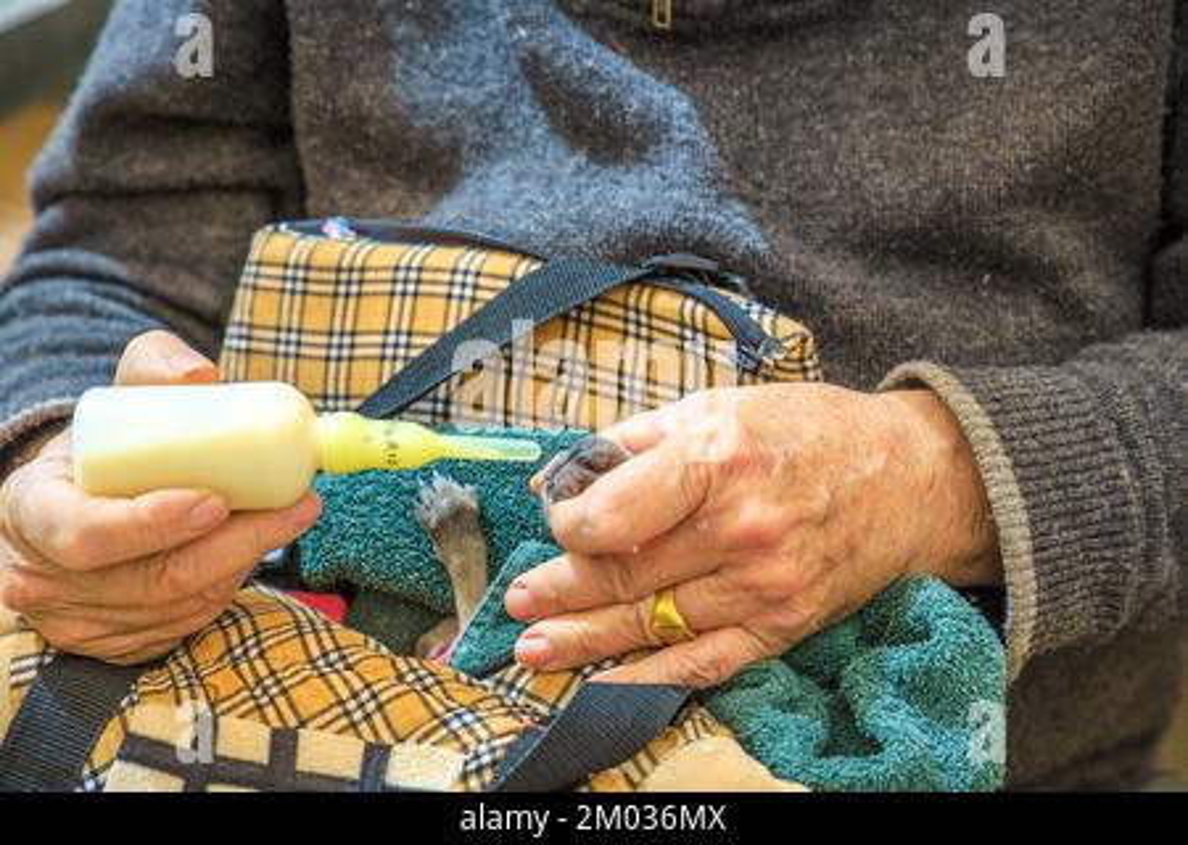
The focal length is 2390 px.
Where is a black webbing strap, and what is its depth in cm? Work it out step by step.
Pixel: (500, 326)
Edge pixels: (360, 407), (645, 268)
Size in the image = √((645 − 360)² + (407 − 268)²) = 317 px
Real size ≈ 11.8 cm
Depth = focal length × real size / size in the image = 2390 × 11.8 / 317 = 89.0 cm
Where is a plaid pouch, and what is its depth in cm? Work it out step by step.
Pixel: (534, 378)
Edge pixels: (233, 310), (814, 357)
Size in the image = √((814 − 233)² + (357 − 310)²) = 583 px
Real size ≈ 21.9 cm
Depth = focal length × real size / size in the image = 2390 × 21.9 / 583 = 89.8 cm
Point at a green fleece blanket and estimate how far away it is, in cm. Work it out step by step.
Pixel: (777, 711)
Edge pixels: (318, 526), (999, 732)
Size in the image = √((999 − 318)² + (732 − 526)²) = 711 px
Real size ≈ 24.5 cm
Depth = focal length × real size / size in the image = 2390 × 24.5 / 711 = 82.4 cm
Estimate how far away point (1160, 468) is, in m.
0.89
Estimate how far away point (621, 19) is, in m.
0.95
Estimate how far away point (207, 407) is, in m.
0.76
